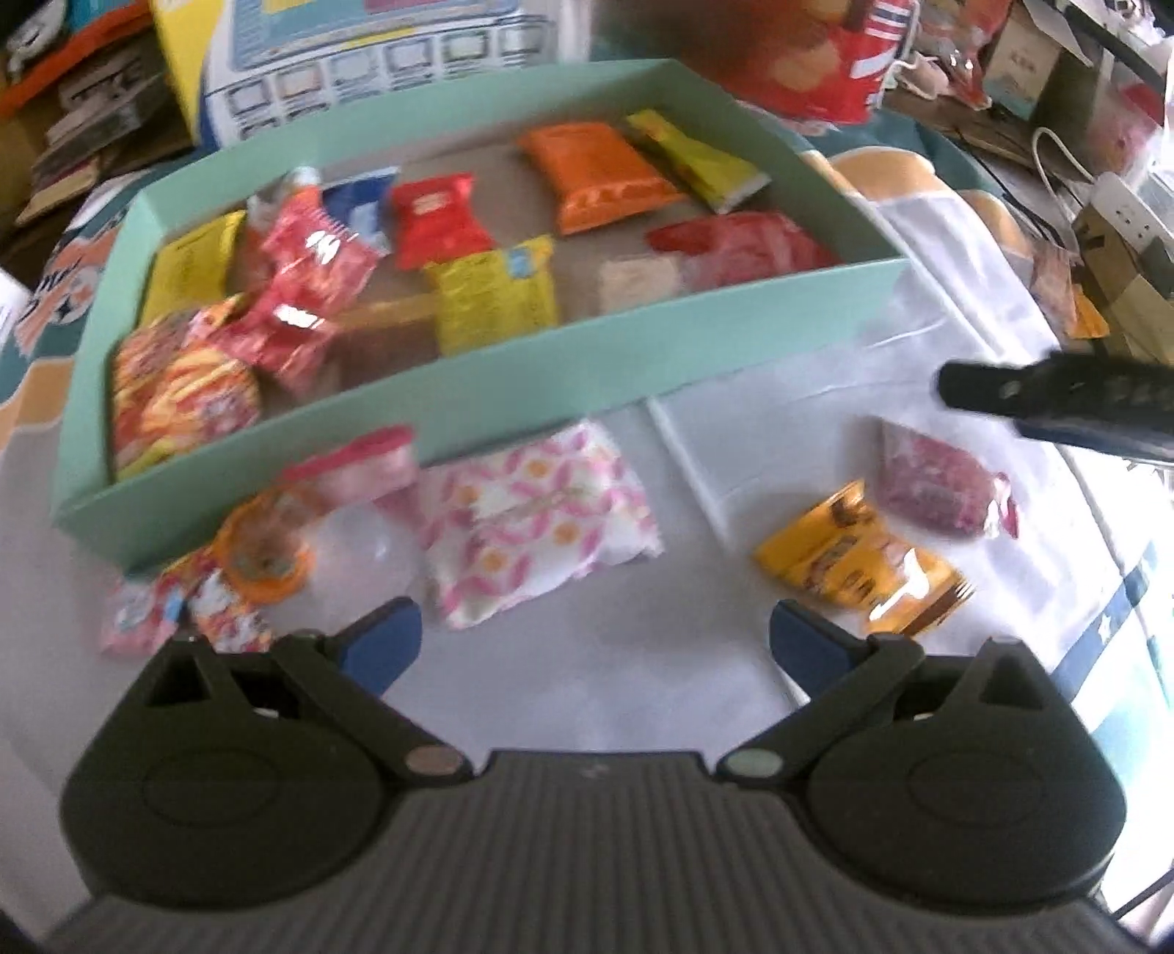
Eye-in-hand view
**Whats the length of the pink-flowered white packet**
The length of the pink-flowered white packet is about 8.7 cm.

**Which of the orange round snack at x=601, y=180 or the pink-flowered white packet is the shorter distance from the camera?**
Of the two, the orange round snack at x=601, y=180 and the pink-flowered white packet, the one nearest the camera is the pink-flowered white packet.

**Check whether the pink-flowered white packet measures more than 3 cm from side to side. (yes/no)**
Yes.

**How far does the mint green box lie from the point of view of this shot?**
From where the picture was taken, the mint green box is about 19.2 cm away.

